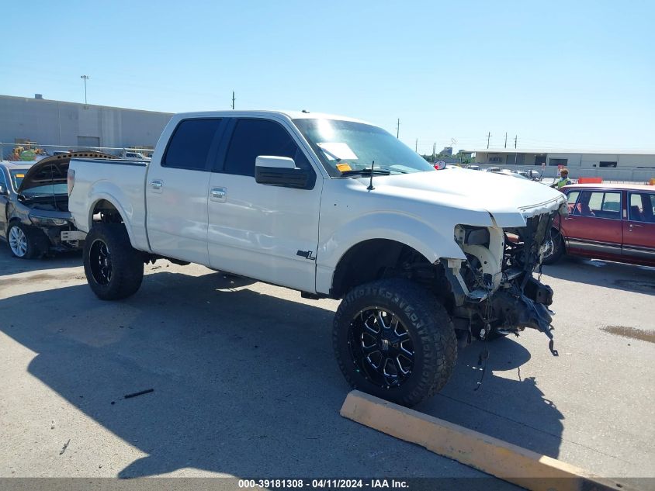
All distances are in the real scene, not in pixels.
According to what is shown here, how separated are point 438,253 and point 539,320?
1.17 metres

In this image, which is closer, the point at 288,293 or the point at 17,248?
the point at 288,293

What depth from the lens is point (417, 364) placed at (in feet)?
11.9

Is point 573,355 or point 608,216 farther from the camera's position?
point 608,216

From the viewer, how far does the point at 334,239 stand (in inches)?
162

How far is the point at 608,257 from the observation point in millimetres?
9340

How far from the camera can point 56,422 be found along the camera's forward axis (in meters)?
3.61

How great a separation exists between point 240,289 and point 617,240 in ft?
22.0

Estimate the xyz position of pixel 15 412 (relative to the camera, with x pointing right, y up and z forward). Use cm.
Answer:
(-226, -121, 374)

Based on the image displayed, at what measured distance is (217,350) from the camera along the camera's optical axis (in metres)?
5.02

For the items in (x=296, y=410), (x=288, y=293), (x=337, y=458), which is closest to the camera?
(x=337, y=458)

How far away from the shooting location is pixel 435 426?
11.2 ft

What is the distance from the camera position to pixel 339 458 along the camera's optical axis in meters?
3.26

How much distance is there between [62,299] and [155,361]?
2.60 m

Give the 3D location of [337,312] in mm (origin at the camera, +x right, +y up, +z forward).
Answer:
(76, -531, 4066)

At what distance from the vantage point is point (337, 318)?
4.08 metres

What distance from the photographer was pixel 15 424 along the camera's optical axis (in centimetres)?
357

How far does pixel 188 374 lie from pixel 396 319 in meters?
1.92

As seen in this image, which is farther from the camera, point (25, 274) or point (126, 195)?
point (25, 274)

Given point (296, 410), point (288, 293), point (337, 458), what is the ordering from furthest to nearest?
1. point (288, 293)
2. point (296, 410)
3. point (337, 458)

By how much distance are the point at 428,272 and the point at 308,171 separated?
1.27m

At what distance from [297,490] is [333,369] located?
1770 millimetres

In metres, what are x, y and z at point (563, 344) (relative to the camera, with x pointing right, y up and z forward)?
(2.50, -1.05, 5.48)
